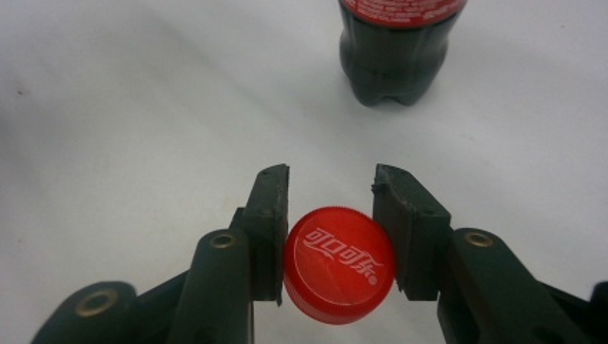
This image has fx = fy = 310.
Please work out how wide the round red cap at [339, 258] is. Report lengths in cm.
Around 2.5 cm, I'd say.
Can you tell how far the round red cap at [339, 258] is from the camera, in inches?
Around 2.8 in.
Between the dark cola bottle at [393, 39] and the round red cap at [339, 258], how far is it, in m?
About 0.117 m, straight-line.
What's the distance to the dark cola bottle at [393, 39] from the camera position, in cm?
Close to 14.7 cm.
